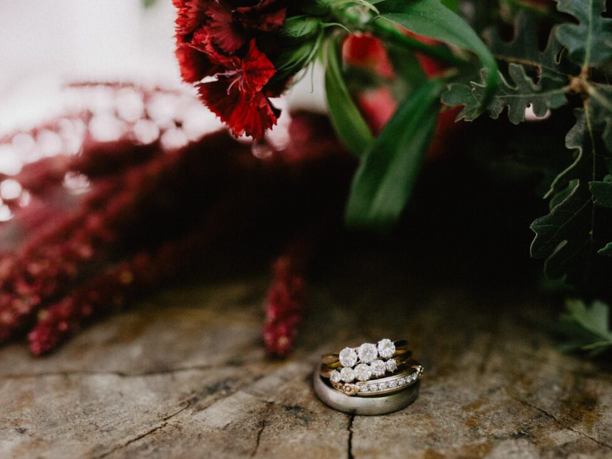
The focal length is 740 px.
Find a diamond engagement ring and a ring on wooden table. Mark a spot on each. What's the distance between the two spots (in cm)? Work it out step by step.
Diamond engagement ring: pixel (369, 378), depth: about 14.1 cm
Ring on wooden table: pixel (363, 401), depth: about 13.9 cm
Offset across the image: about 0.4 cm
Depth offset = 14.1 - 13.9 = 0.2 cm
Distance = sqrt(offset across the image^2 + depth offset^2) = sqrt(0.4^2 + 0.2^2) = 0.4 cm
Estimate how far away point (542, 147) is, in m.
0.148
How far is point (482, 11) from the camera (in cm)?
17.1
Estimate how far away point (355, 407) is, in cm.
13.9
